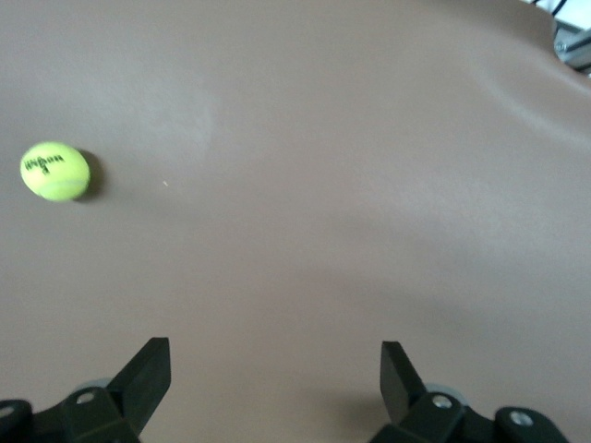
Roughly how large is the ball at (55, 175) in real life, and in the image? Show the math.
Real size ~ 6.8 cm
Opposite edges: (55, 142), (55, 200)
Size in the image = 200 - 142 = 58 px
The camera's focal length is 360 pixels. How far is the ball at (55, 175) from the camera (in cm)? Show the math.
Distance = focal length * real size / size in the image = 360 * 6.8 / 58 = 42.2 cm
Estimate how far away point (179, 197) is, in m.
0.469
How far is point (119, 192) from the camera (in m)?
0.466
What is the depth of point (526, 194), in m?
0.479
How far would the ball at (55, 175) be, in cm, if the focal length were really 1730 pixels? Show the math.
Distance = focal length * real size / size in the image = 1730 * 6.8 / 58 = 202.8 cm
